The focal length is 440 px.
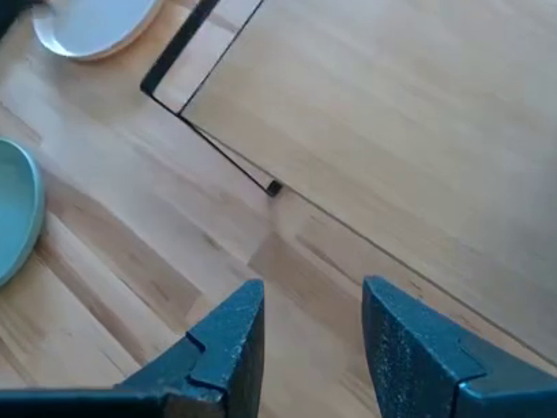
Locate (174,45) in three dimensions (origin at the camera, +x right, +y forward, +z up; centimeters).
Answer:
(-5.7, 24.3, 9.0)

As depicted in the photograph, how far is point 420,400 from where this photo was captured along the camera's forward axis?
0.071 m

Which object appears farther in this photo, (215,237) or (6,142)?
(6,142)

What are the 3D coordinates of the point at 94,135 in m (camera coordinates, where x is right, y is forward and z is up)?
(-0.203, 0.485, 0.081)

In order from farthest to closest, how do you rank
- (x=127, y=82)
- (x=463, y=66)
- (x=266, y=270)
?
(x=127, y=82) > (x=266, y=270) > (x=463, y=66)

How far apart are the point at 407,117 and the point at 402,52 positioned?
0.125 feet

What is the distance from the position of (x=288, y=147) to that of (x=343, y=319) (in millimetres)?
173

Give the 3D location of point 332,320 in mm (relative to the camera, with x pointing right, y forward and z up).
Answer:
(44, 357, -91)

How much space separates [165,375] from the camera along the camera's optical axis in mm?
60

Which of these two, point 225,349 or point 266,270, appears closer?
point 225,349

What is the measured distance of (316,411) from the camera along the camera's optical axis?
34.3 cm

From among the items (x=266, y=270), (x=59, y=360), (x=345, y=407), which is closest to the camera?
(x=345, y=407)

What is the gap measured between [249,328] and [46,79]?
0.561 meters

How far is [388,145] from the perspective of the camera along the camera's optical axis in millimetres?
226

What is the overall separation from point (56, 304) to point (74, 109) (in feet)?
0.724

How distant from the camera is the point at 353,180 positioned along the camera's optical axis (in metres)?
0.227

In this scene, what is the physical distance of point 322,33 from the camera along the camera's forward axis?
0.255 m

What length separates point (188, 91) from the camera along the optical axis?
0.270m

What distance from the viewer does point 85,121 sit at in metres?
0.495

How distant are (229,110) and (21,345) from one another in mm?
358

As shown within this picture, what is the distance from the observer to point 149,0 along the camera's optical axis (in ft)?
1.688

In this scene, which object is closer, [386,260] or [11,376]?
[386,260]

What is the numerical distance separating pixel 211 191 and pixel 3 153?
273 millimetres
